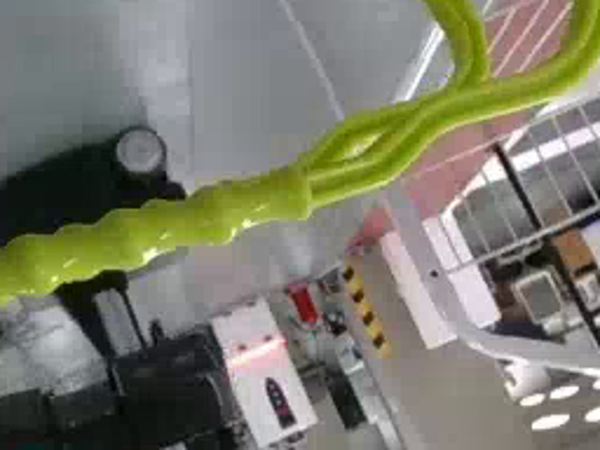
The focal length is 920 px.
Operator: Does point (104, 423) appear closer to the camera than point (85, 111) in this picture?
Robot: yep
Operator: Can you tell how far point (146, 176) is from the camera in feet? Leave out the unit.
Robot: 9.2
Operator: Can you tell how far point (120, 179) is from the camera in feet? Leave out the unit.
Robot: 9.1
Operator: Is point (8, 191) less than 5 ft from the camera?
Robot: nope
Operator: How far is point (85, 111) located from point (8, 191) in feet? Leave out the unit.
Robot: 1.4
